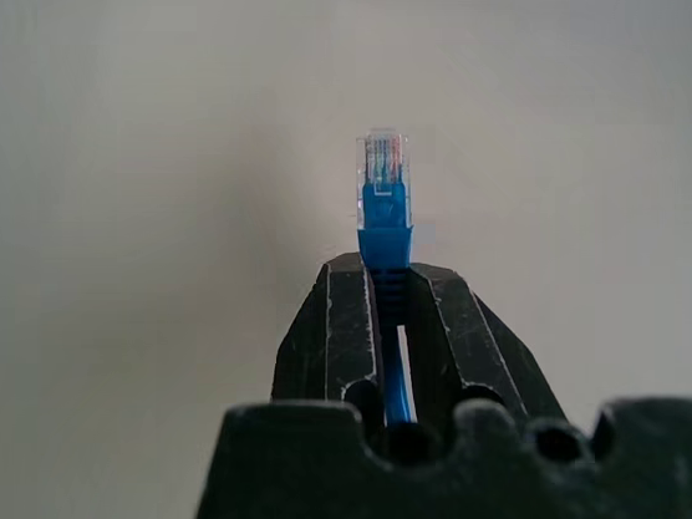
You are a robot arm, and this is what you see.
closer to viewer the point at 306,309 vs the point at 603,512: The point at 603,512
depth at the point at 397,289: 0.106m
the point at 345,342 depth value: 0.068m
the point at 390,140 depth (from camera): 0.106m
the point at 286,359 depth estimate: 0.070m
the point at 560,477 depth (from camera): 0.052m
